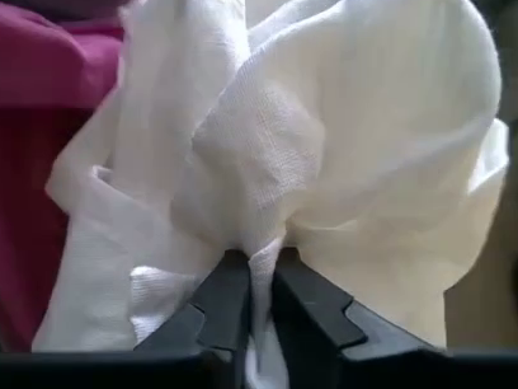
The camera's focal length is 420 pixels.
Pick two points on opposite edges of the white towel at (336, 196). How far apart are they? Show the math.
Physical size ≈ 13.2 cm
Edge pixels: (94, 116), (481, 244)
Size in the image = √((481 - 94)² + (244 - 116)²) = 408 px
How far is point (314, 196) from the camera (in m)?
0.104
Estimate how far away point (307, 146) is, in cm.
9.9
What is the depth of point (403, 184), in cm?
11.1
